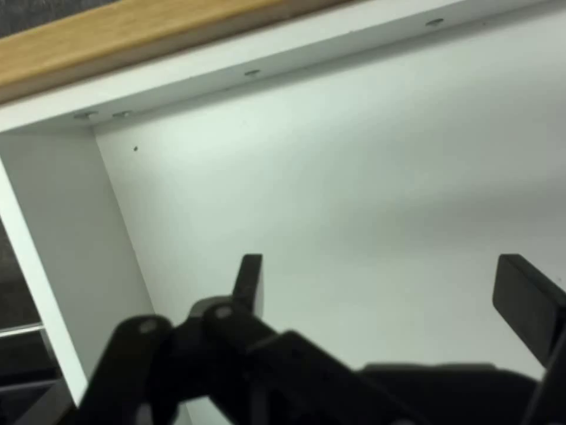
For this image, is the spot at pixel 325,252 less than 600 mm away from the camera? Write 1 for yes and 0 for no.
1
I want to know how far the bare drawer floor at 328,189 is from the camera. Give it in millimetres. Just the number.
306
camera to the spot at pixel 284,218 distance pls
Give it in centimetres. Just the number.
31.6
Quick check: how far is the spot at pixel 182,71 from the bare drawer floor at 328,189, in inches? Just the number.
5.3
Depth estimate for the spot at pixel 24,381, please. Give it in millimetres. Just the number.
533
